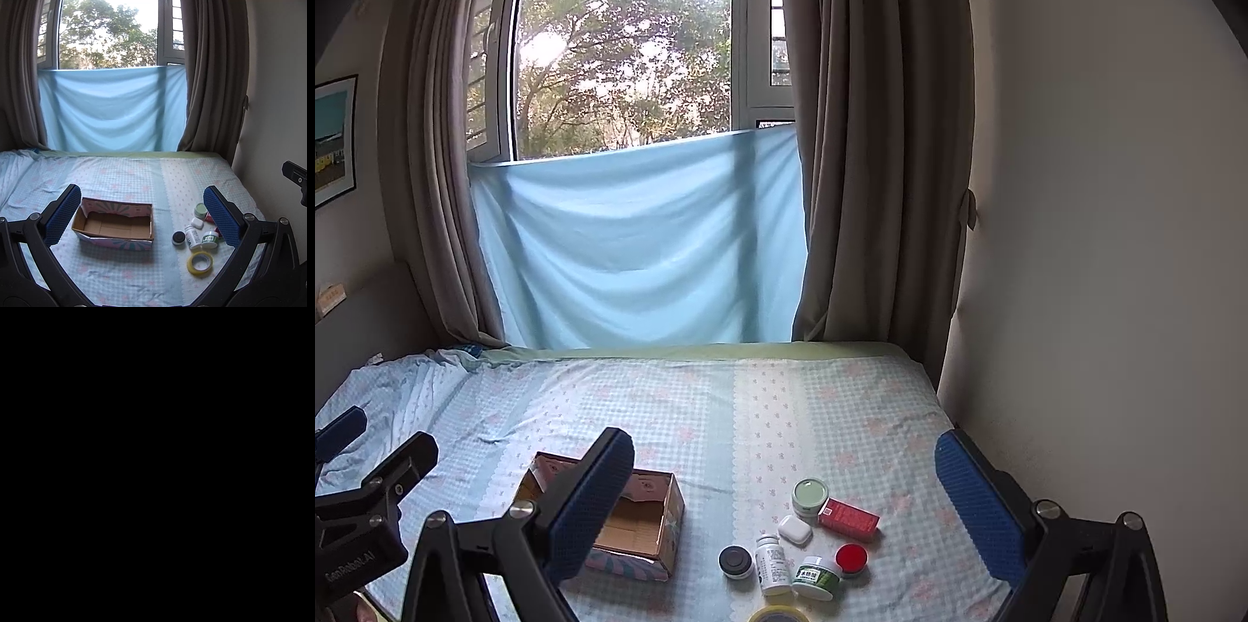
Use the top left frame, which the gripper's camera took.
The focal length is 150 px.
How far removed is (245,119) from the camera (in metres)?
0.952

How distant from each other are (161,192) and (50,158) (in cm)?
86.1

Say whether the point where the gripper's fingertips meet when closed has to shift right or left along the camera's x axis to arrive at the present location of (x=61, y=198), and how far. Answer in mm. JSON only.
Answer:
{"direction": "left", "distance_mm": 57}

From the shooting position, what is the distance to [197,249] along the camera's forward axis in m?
0.496

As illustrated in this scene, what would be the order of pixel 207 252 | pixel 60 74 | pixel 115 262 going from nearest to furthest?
pixel 115 262 < pixel 207 252 < pixel 60 74

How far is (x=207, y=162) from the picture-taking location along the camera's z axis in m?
0.988

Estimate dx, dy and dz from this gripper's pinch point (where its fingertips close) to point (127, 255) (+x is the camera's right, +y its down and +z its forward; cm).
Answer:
(-8.4, 38.1, 33.8)

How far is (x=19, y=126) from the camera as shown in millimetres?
789

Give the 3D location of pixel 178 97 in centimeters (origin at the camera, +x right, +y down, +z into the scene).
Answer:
(20.2, -44.4, 110.3)

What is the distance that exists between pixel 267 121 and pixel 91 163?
122.6 cm

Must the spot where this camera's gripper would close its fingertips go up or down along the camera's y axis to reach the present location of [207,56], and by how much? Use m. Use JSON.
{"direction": "up", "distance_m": 0.636}

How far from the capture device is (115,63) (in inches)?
37.36

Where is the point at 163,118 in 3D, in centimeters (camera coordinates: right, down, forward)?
(8.5, -28.8, 119.0)

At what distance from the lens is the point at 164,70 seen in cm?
98.4

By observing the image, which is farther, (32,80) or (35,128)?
(35,128)

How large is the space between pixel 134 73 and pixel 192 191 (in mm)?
912

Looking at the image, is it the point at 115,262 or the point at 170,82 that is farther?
the point at 170,82

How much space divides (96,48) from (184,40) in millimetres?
675

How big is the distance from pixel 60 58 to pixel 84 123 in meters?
0.641

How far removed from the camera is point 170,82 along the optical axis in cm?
103.2

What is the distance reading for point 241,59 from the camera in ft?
2.428

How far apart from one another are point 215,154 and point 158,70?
0.791 m

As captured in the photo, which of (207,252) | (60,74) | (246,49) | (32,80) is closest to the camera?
(207,252)

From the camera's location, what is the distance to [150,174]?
0.886m

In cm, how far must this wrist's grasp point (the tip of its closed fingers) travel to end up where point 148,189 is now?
67.2

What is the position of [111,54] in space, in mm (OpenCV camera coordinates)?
(-313, -765, 907)

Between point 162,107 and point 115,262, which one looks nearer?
point 115,262
